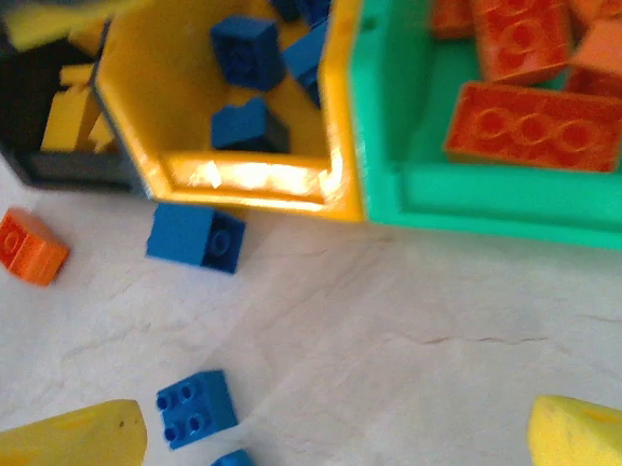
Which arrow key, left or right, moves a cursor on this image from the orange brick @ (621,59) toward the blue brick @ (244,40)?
left
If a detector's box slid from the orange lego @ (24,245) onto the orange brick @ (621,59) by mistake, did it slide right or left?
right
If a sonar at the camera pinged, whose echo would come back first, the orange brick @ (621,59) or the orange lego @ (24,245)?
the orange brick
